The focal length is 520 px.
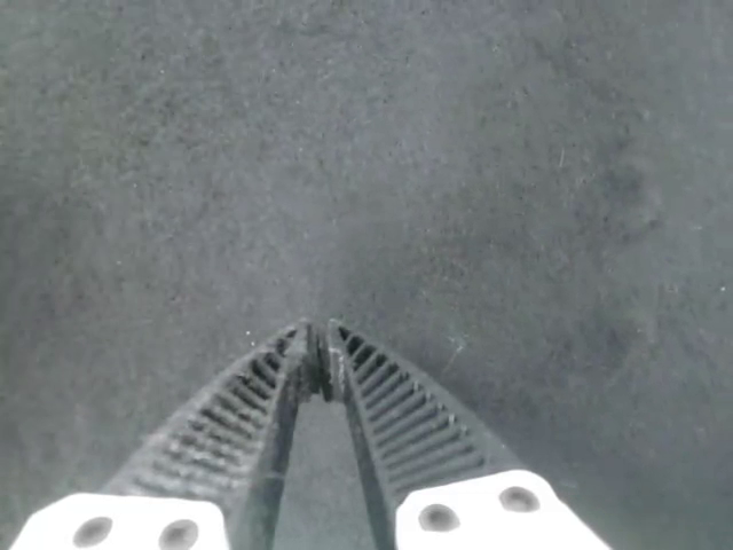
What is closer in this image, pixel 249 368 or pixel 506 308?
pixel 249 368

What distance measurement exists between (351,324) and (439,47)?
90mm

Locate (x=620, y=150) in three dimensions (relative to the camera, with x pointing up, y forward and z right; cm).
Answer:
(3.6, 16.2, 8.0)

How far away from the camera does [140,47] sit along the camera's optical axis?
15.6 cm

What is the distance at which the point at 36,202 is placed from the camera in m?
0.15

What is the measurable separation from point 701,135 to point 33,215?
203mm

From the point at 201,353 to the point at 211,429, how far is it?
0.194ft

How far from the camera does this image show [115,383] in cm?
14.5

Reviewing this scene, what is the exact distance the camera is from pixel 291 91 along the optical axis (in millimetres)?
158

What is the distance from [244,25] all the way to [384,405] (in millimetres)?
123

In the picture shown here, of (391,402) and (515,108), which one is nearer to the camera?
(391,402)

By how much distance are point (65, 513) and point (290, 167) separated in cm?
10.6

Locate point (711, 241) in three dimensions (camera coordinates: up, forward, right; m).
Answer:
(0.008, 0.161, 0.108)

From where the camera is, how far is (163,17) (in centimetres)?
15.8

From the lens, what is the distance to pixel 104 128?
6.02 inches

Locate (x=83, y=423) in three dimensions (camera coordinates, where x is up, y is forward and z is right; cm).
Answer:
(-4.3, 14.4, -7.6)

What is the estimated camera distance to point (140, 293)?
14.8cm

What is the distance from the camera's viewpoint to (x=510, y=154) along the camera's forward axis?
16.0cm

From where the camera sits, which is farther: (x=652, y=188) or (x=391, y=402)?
(x=652, y=188)

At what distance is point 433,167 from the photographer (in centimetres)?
15.8

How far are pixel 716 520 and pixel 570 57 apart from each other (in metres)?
0.15
